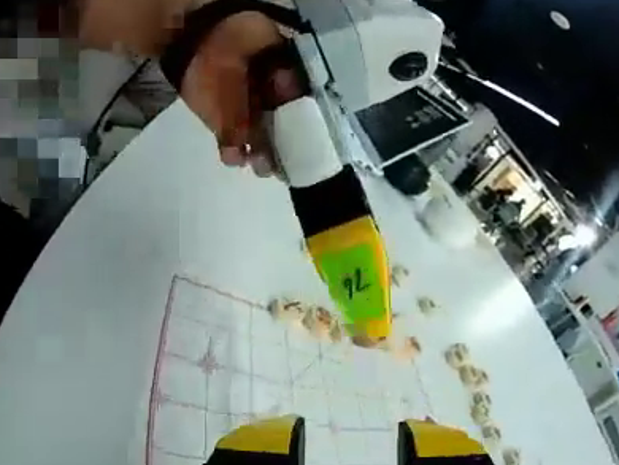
the spot at pixel <448, 313> minus the spot at pixel <362, 267> depth (mm):
333
the spot at pixel <610, 415> minus the spot at pixel <418, 284> depth (mm):
932
the spot at pixel <543, 99> minus the spot at pixel <219, 427> depth (mm):
3449
the spot at pixel <553, 215> camera range (mm):
4130
the spot at pixel <219, 427> → the spot at pixel <543, 99> length (mm):
5185
estimated 3D distance, the spot at pixel <362, 267> to the spot at pixel <610, 415> (mm):
2783
Distance (the spot at pixel <448, 313>, the spot at pixel <553, 215>) (mm):
5076
